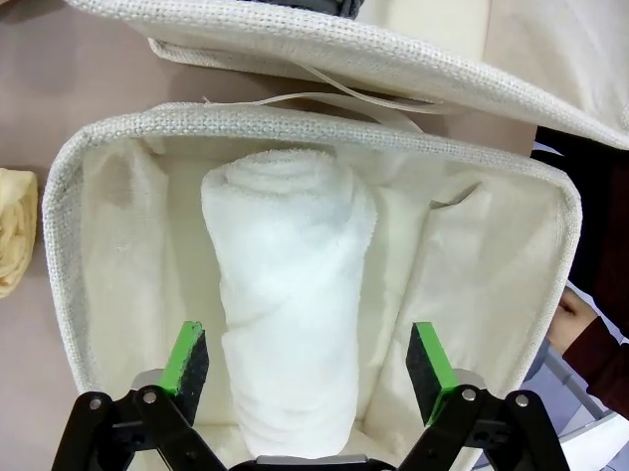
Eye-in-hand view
the depth at the surface at (485, 327) (inches)?

8.7

I'm wondering how far the surface at (206, 310) is from the surface at (543, 376). (in inches)

59.0

By what amount is the surface at (206, 310) deeper than the surface at (496, 177) (inches)?

1.8

Camera distance of the surface at (99, 292) (inches)?

5.0

